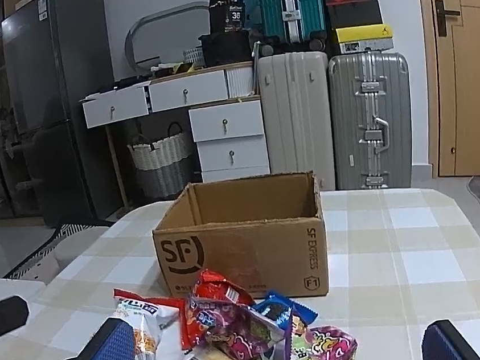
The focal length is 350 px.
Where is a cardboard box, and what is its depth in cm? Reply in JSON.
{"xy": [242, 239], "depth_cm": 37.9}
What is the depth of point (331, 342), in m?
0.290
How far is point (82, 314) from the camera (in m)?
0.412
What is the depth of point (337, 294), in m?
0.403
